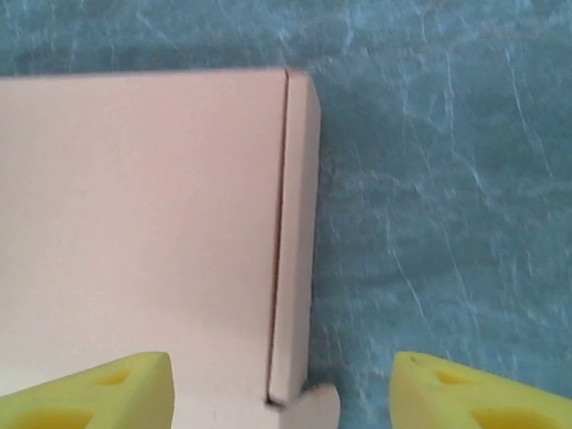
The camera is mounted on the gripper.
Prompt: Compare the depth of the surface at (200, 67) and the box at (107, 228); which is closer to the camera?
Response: the box at (107, 228)

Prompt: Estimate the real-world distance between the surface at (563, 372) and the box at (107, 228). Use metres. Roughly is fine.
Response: 0.16 m

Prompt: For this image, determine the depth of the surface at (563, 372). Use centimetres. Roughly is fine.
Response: 17 cm

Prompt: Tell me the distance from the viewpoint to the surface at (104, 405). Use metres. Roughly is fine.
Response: 0.07 m

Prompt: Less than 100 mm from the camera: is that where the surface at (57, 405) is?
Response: yes

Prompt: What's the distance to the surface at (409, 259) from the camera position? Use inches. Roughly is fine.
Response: 7 in

